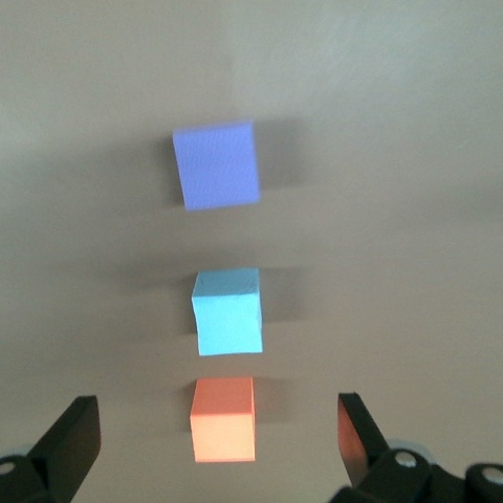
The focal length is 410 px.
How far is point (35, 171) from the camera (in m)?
0.37
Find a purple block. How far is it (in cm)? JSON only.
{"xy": [216, 163], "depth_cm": 30.1}
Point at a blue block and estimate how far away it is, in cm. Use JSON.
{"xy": [227, 311], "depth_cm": 34.6}
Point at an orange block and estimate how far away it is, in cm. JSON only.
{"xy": [223, 419], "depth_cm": 39.7}
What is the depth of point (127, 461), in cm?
49.9
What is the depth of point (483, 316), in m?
0.41
